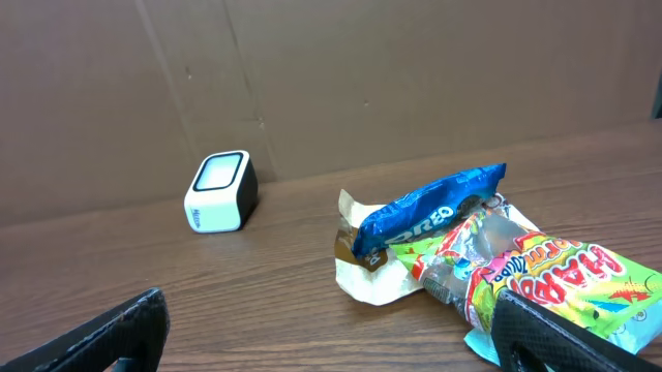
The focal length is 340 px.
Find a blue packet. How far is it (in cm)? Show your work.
Position in the image: (428, 208)
Edge pixels: (420, 189), (438, 228)
Span in the image = sqrt((438 - 420)^2 + (228 - 189)^2) = 43 px
Actual span ≈ 4.6 cm
Distance = focal length * actual span / span in the image = 340 * 4.6 / 43 = 36.4 cm
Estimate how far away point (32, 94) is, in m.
0.617
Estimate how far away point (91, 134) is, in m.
0.643
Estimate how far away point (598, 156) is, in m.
0.484
